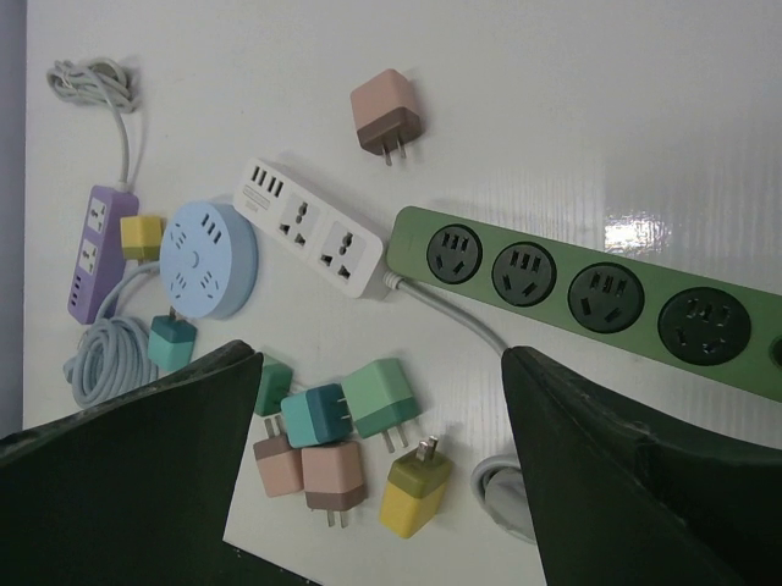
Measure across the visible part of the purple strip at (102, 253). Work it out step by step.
True size ≈ 16.1 cm
Edge pixels: (87, 324), (117, 189)
Size in the image = sqrt((117 - 87)^2 + (324 - 189)^2) = 138 px
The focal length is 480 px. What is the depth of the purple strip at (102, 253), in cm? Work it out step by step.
Distance from the camera = focal length * true size / size in the image = 480 * 16.1 / 138 = 56.0 cm
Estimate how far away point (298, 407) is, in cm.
36.5
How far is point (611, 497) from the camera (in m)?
0.077
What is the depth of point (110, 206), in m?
0.514
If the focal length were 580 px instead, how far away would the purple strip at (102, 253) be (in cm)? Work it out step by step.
Distance from the camera = focal length * true size / size in the image = 580 * 16.1 / 138 = 67.7 cm
